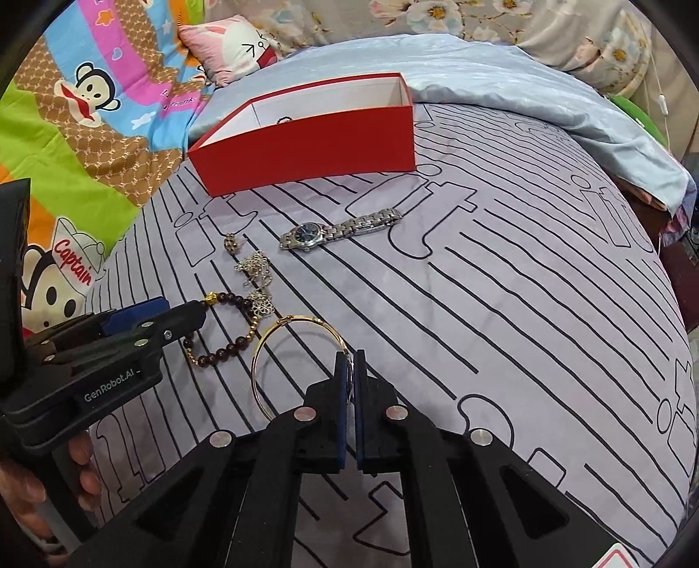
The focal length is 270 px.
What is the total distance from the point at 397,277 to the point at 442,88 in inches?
13.72

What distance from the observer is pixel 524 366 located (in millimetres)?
122

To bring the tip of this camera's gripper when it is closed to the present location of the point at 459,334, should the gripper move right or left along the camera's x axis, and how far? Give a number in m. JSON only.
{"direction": "right", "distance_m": 0.059}

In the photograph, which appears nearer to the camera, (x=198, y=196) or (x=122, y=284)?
(x=122, y=284)

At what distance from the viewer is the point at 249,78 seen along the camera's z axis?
0.612 m

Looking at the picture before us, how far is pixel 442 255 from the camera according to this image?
6.75 inches

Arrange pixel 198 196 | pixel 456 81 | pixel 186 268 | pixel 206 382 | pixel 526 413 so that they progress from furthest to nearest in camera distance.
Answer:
1. pixel 456 81
2. pixel 198 196
3. pixel 186 268
4. pixel 206 382
5. pixel 526 413

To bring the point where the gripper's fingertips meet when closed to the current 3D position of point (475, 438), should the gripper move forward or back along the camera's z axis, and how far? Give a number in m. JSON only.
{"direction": "back", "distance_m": 0.065}

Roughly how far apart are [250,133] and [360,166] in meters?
0.106

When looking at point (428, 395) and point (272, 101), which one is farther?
point (272, 101)

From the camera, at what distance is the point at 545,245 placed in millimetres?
159

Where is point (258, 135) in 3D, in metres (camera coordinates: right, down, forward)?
(-0.082, -0.142, 0.203)

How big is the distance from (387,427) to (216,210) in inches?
10.45

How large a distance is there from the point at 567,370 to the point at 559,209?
5.65 inches

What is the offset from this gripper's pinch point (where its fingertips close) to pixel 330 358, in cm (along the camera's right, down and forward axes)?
(-1.2, -0.1, 1.8)

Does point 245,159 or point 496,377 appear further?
point 245,159

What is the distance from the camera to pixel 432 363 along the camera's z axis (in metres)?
0.135

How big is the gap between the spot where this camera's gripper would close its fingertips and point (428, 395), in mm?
41

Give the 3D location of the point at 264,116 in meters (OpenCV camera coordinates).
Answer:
(-0.134, -0.275, 0.339)

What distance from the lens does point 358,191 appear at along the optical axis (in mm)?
219

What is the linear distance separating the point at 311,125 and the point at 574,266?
0.234 m

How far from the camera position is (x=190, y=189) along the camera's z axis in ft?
0.970

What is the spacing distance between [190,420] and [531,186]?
0.328 metres

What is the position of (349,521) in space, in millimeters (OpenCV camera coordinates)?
(-1, 107, 95)

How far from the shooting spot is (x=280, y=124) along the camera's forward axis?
0.194 metres

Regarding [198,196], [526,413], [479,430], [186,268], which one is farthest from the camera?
[198,196]

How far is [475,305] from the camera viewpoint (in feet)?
0.485
